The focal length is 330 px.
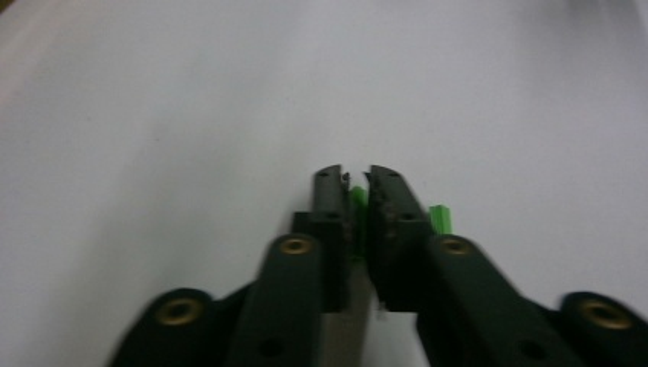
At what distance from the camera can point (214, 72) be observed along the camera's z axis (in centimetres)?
13.8

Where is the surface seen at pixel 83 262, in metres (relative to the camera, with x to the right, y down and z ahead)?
(-0.072, 0.023, 0.098)

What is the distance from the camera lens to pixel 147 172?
0.11 metres

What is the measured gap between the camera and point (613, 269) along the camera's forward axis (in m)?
0.11

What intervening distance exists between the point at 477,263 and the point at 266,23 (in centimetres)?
14.0

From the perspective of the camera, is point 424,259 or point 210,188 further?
point 210,188

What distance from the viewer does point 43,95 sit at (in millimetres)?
126

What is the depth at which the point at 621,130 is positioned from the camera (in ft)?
0.45

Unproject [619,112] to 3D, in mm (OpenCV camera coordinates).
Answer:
(128, -31, 142)

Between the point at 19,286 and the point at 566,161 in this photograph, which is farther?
the point at 566,161

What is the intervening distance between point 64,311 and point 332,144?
0.10m

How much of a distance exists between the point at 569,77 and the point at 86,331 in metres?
0.21

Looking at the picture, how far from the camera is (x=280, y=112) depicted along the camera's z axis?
5.12 inches

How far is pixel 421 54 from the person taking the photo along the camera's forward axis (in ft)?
0.50

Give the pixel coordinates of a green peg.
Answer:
(355, 198)

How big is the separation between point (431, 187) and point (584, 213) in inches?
2.17

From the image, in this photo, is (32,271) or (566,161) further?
(566,161)

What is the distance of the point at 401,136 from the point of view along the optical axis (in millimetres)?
128
